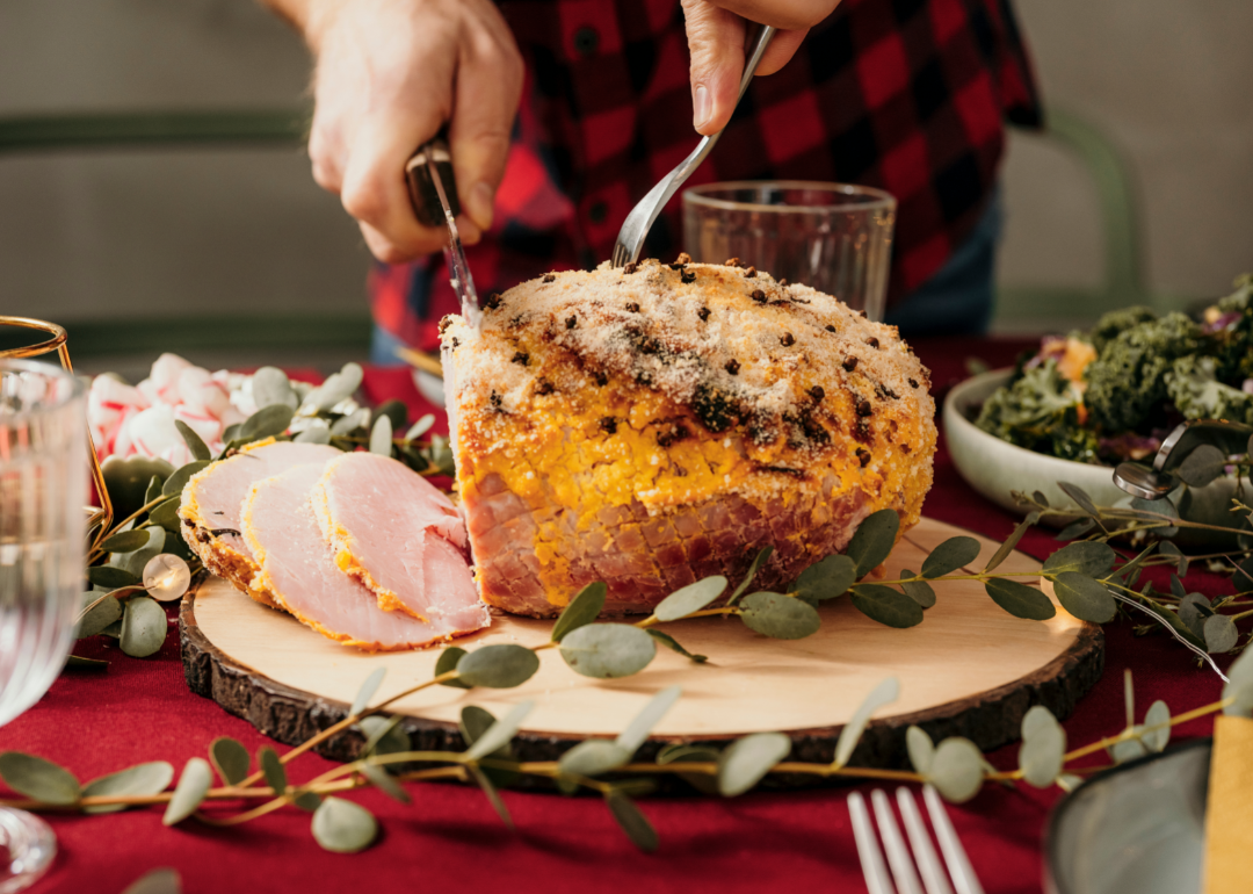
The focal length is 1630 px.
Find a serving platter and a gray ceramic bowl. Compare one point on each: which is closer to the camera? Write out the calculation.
Serving platter: at (718, 694), depth ~ 56.1 cm
Gray ceramic bowl: at (1045, 471), depth ~ 72.0 cm
Comparison: 56.1 < 72.0
Closer to the camera: serving platter
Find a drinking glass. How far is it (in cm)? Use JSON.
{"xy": [798, 233], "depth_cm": 84.4}
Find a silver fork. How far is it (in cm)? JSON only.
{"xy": [680, 173], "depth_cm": 66.9}
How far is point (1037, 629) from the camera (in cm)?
60.4
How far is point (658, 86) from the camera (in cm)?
99.6
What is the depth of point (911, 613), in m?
0.601
